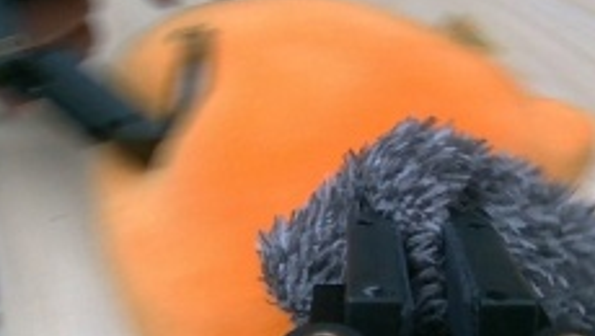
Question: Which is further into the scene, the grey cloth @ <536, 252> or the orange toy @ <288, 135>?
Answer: The orange toy

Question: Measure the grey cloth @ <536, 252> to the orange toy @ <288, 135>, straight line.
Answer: 6.3 cm

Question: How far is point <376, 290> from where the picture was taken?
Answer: 7.3 cm

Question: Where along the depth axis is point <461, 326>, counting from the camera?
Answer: 7.6 cm

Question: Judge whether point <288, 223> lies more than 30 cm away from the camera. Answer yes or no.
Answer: No

